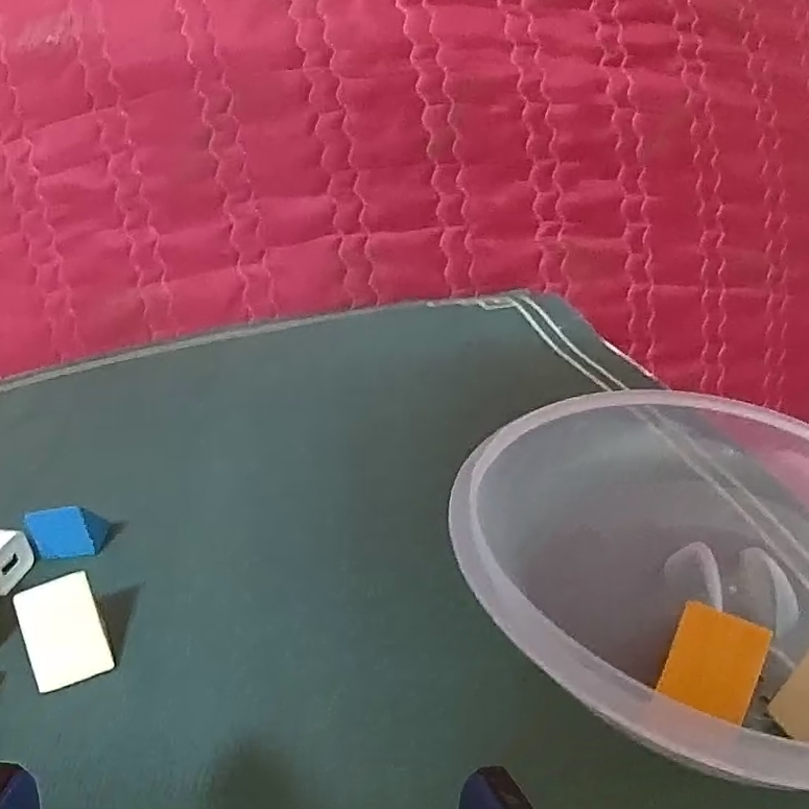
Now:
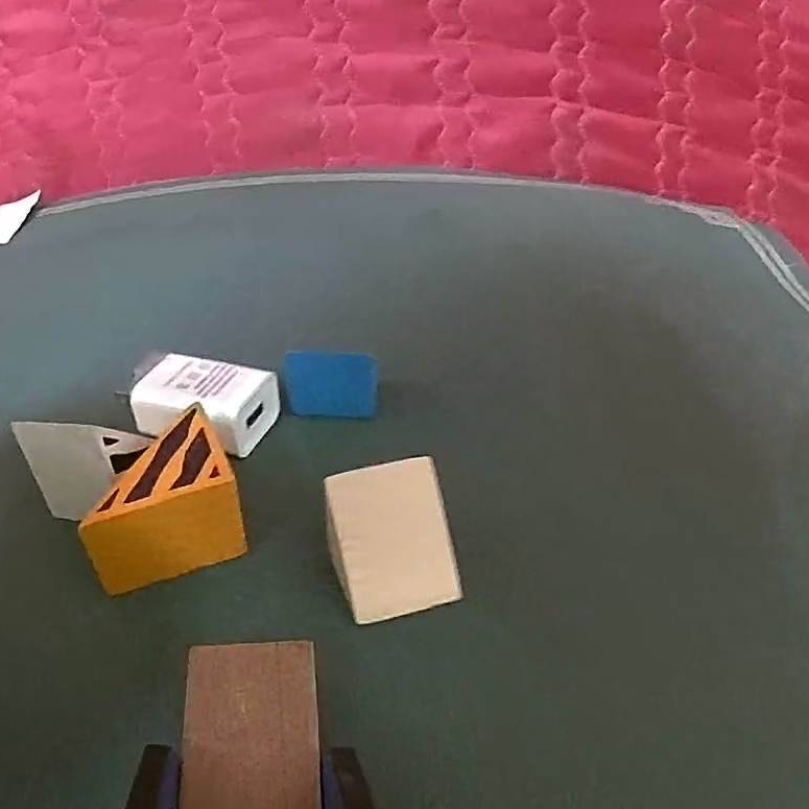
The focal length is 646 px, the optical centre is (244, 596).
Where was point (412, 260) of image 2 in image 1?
[181, 418]
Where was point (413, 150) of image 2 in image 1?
[223, 311]
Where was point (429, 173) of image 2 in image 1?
[234, 330]
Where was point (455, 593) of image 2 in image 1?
[110, 664]
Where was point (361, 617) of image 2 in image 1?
[43, 688]
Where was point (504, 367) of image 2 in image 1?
[214, 494]
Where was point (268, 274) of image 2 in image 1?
[67, 451]
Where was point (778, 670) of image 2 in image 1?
[390, 678]
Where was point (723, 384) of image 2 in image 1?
[426, 457]
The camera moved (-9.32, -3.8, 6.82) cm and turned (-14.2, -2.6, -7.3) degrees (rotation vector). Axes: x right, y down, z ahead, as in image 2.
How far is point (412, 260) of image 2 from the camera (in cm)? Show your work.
Match in image 1: (181, 418)
Lens distortion: too large to triangulate
Depth by eye ≈ 30.5 cm
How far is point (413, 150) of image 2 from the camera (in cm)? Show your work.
Match in image 1: (223, 311)
Lens distortion: too large to triangulate
Depth by eye ≈ 42.8 cm
